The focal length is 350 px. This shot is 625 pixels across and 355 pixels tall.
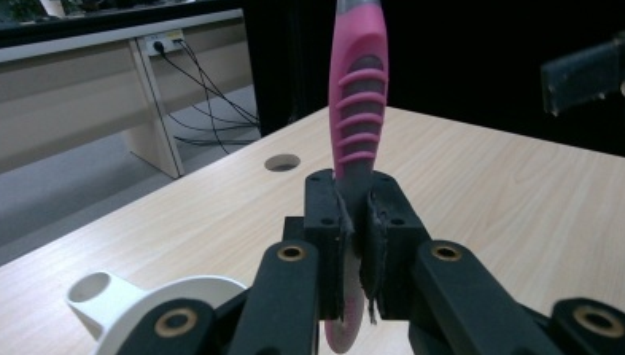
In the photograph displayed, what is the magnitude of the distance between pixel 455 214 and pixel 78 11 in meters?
1.842

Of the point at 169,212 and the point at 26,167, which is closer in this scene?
the point at 169,212

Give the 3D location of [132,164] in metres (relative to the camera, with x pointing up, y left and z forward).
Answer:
(0.072, 1.016, 1.967)

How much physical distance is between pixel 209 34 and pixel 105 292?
1629 mm

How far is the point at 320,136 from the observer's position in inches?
21.14

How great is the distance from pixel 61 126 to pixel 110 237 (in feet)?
4.180

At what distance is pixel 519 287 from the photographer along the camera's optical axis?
0.885 ft

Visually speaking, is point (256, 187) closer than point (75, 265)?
No

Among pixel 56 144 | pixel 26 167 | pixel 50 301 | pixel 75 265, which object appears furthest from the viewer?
pixel 26 167

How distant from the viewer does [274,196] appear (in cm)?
40.8

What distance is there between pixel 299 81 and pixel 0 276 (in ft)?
4.016

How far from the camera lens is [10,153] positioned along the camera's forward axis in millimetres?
1282

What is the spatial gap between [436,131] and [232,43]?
4.693ft

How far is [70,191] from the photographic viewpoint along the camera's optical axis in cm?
178.3

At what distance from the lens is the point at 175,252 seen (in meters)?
0.341

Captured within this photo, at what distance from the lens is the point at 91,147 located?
2.221 meters

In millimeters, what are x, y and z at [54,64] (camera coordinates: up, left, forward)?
(412, 939, 1264)

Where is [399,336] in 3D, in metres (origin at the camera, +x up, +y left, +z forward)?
(-0.113, -0.062, 0.245)

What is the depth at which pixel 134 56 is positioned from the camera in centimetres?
141.2

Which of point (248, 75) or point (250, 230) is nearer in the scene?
point (250, 230)

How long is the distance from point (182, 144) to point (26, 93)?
0.836 meters

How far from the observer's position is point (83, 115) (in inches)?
54.79

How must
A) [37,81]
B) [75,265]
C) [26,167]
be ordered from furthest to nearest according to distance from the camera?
[26,167] > [37,81] > [75,265]
